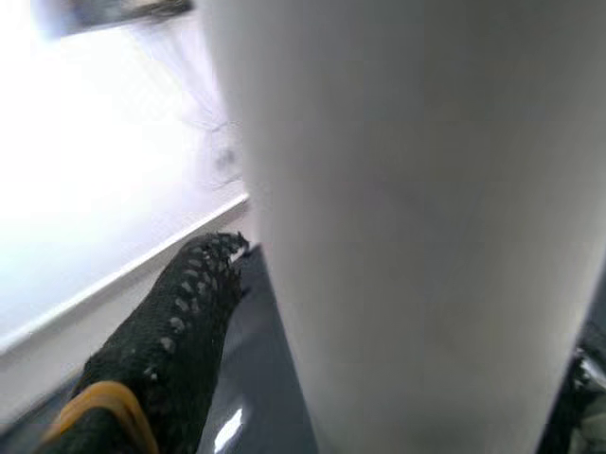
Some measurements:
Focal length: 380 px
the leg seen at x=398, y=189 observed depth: 1.4 in
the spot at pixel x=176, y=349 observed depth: 2.4 in
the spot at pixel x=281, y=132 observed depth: 1.5 in
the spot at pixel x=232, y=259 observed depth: 3.2 in
